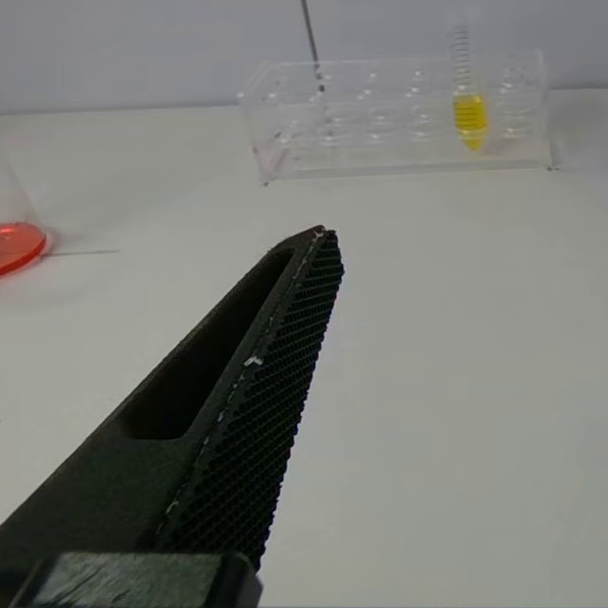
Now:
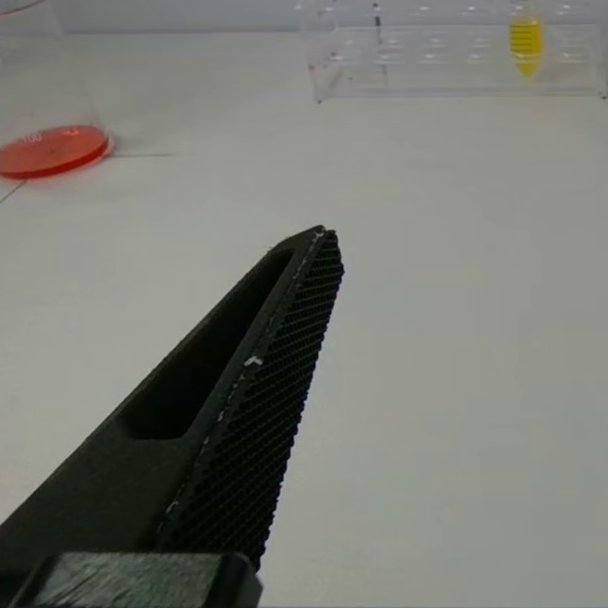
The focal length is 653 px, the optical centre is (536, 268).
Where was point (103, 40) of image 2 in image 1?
[38, 124]
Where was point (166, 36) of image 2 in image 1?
[105, 117]
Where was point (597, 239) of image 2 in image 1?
[549, 323]
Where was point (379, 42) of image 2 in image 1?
[325, 121]
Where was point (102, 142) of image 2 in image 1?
[39, 240]
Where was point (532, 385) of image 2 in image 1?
[491, 488]
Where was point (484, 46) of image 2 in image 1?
[430, 123]
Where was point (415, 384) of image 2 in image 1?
[373, 495]
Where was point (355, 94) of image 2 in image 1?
[303, 175]
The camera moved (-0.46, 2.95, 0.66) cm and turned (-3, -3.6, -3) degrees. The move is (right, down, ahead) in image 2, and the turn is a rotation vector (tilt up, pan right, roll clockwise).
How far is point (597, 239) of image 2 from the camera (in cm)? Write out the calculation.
Same point in image 1: (549, 323)
Lens distortion: small
Corrected for the turn = (549, 323) rotated by (3, 3.6, 3) degrees = (588, 290)
Parallax in y = 290 - 239 = 51 px
Pixels from centre = 290 - 268 = 22 px
Depth = (focal length * move down - pixels from centre * move ahead) / parallax = (653 * 2.95 - 22 * 0.66) / 51 = (1926.35 - 14.52) / 51 = 1911.83 / 51 = 37.5 cm
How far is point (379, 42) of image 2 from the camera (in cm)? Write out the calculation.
Same point in image 1: (325, 121)
Lens distortion: small
Corrected for the turn = (325, 121) rotated by (3, 3.6, 3) degrees = (376, 78)
Parallax in y = 78 - 42 = 36 px
Pixels from centre = 78 - 268 = -190 px
Depth = (focal length * move down - pixels from centre * move ahead) / parallax = (653 * 2.95 - (-190) * 0.66) / 36 = (1926.35 - (-125.4)) / 36 = 2051.75 / 36 = 57.0 cm
